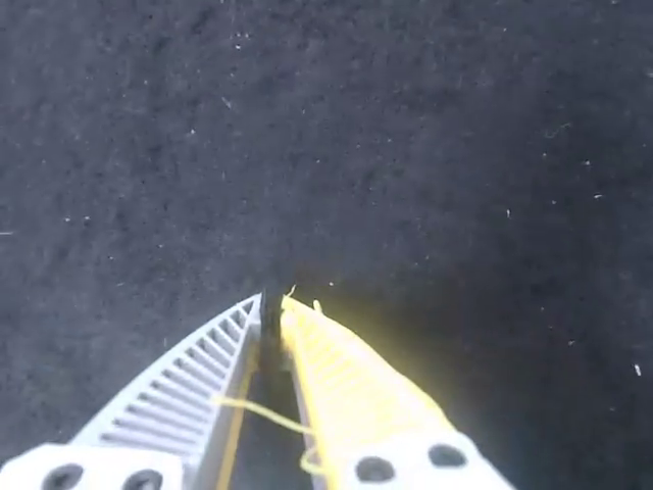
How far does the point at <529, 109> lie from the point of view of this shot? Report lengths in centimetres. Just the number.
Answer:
13.9
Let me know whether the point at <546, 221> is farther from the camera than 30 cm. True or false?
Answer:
false
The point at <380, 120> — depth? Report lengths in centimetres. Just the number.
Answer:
13.8
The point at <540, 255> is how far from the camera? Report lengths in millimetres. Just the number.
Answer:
136
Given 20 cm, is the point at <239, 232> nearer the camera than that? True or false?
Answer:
true
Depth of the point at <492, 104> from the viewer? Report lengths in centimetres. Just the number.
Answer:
13.9
